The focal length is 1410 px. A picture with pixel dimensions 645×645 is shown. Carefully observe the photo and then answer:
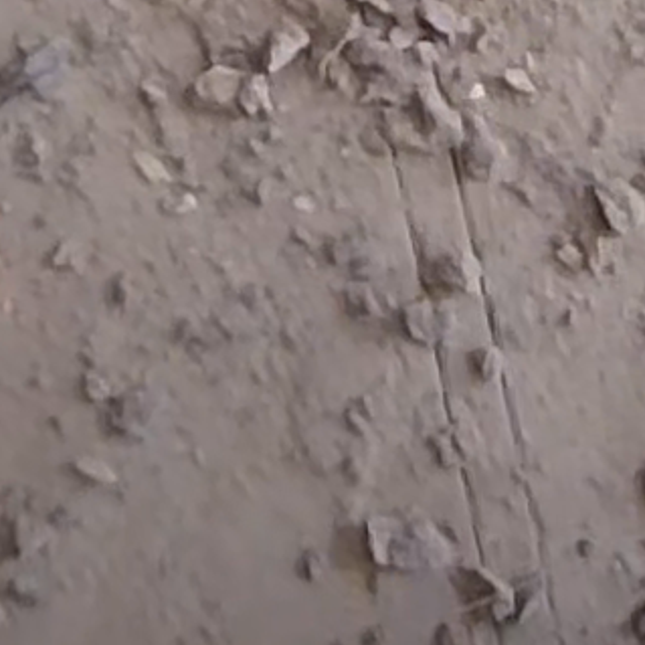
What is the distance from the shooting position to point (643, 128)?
24.80 inches

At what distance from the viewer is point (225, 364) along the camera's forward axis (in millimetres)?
673

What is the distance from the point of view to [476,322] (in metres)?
0.654

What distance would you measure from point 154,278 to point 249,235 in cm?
5.0

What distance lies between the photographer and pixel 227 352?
0.671 metres

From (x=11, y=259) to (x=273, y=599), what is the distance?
0.204 meters

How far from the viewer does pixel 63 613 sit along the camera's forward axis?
2.261 feet

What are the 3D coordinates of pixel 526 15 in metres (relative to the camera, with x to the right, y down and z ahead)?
(0.094, -0.141, 0.636)

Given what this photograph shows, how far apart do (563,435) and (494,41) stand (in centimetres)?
18.5

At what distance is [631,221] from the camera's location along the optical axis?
2.096 ft

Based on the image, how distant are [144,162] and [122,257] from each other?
0.046 meters

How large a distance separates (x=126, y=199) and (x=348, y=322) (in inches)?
4.80

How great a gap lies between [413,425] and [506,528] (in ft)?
0.209

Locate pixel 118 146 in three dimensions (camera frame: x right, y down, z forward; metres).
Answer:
(-0.097, -0.084, 0.676)

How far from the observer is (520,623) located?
25.96 inches

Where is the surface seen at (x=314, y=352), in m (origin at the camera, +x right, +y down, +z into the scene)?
(-0.004, 0.014, 0.665)

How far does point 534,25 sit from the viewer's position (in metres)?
0.635

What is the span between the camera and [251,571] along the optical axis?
67.7 centimetres
